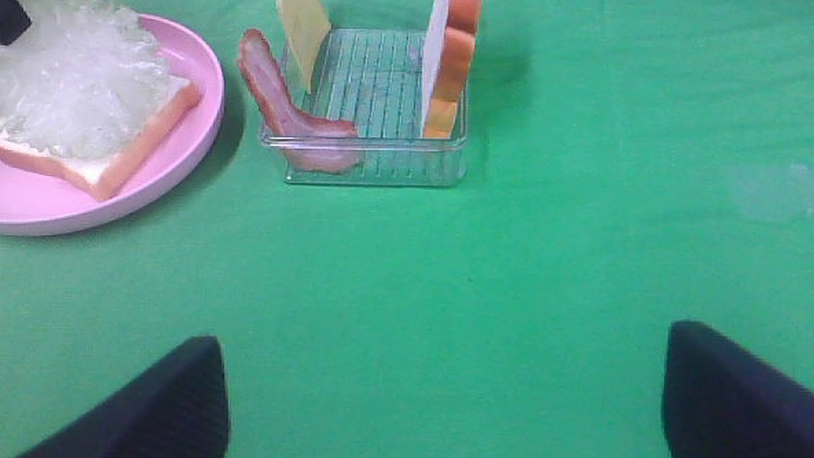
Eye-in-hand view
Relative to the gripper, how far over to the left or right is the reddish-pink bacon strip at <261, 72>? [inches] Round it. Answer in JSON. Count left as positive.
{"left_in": 4}
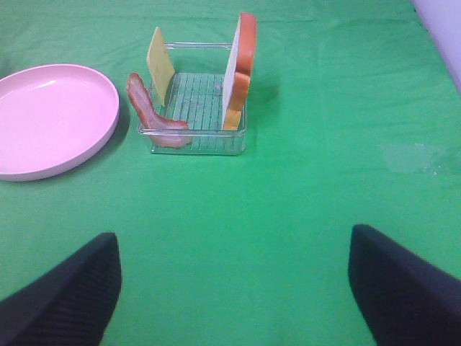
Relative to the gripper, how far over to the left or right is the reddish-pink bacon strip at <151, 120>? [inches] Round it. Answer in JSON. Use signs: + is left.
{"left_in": 4}
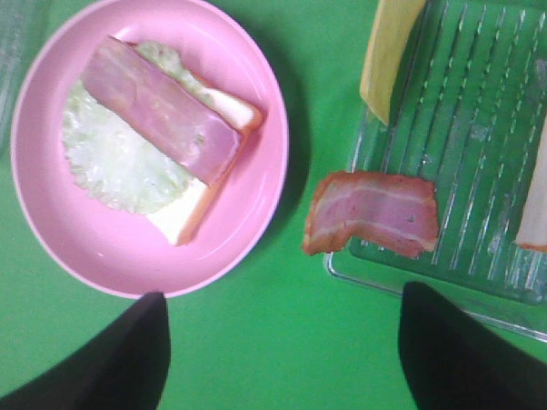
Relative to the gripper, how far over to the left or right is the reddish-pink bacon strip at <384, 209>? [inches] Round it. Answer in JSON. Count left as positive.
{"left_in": -3}
